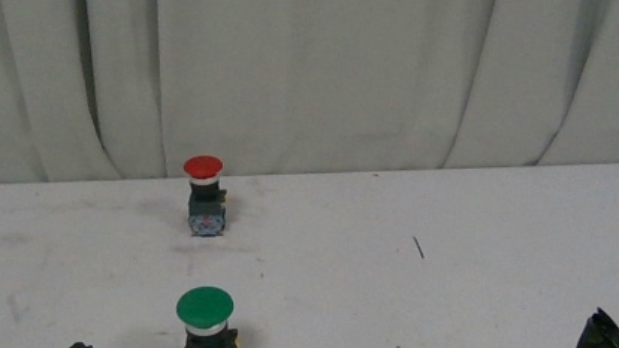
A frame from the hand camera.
How far to go forward till I'm level with the green button? A rough figure will do. 24 centimetres
Could you tell me how far to the left or right the green button is from the fingers? A rough figure will do. 5 centimetres left
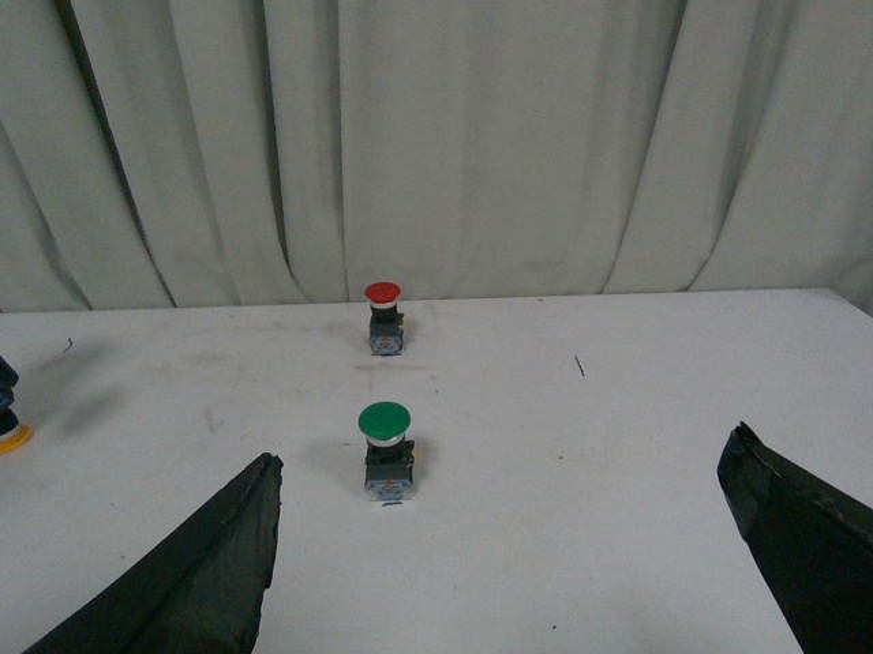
How far to go forward till I'm level with the green button? A rough figure will do. 24 centimetres
Could you tell me how far to the left or right the green button is from the fingers? A rough figure will do. 5 centimetres left
